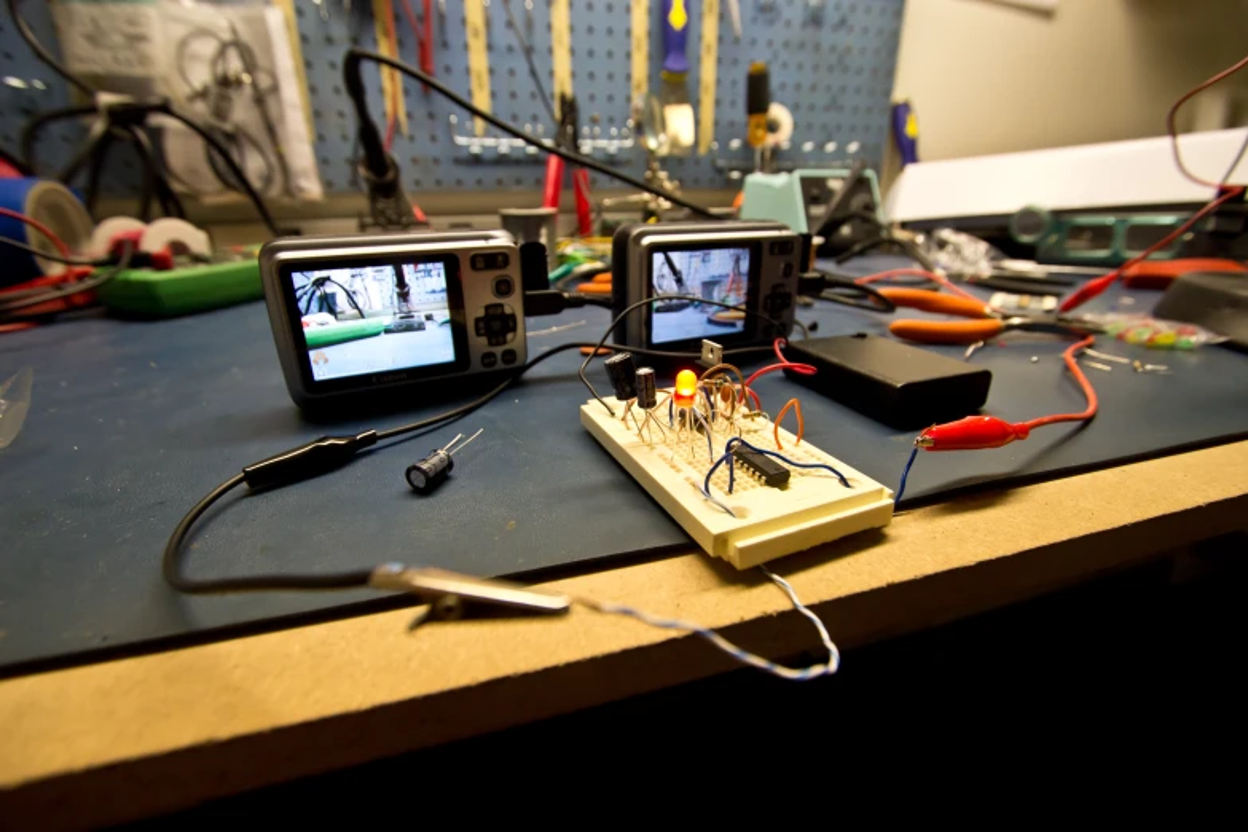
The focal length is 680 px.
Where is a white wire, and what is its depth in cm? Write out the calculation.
Pixel: (735, 649)
Opposite edges: (579, 601), (837, 655)
Span in pixels = sqrt((837 - 579)^2 + (655 - 601)^2) = 264 px
Actual span: about 5.7 cm
Depth = focal length * actual span / span in pixels = 680 * 5.7 / 264 = 14.7 cm
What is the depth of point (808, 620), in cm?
16.6
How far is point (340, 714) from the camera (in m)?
0.14
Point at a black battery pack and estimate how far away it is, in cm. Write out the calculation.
Pixel: (891, 380)
Opposite edges: (784, 354), (987, 399)
Span in pixels = sqrt((987 - 784)^2 + (399 - 354)^2) = 208 px
Actual span: about 7.9 cm
Depth = focal length * actual span / span in pixels = 680 * 7.9 / 208 = 25.8 cm
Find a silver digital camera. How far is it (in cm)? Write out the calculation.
Pixel: (391, 308)
Opposite edges: (270, 317), (521, 302)
Span in pixels = sqrt((521 - 270)^2 + (317 - 302)^2) = 251 px
Actual span: about 9.9 cm
Depth = focal length * actual span / span in pixels = 680 * 9.9 / 251 = 26.8 cm
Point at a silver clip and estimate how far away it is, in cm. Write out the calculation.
Pixel: (466, 593)
Opposite edges: (368, 580), (571, 608)
Span in pixels = sqrt((571 - 368)^2 + (608 - 580)^2) = 205 px
Actual span: about 4.7 cm
Depth = focal length * actual span / span in pixels = 680 * 4.7 / 205 = 15.6 cm
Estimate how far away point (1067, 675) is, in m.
0.36
